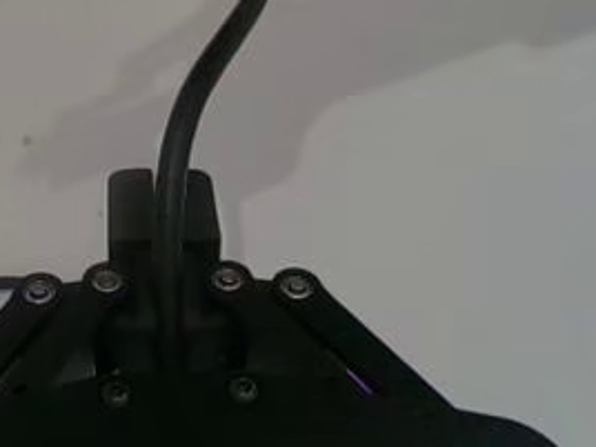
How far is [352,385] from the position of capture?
13.3 centimetres

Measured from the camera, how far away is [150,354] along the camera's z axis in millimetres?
141

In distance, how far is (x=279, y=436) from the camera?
109mm

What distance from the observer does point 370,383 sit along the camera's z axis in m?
0.134

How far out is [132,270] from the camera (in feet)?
0.485

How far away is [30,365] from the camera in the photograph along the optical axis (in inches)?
5.12
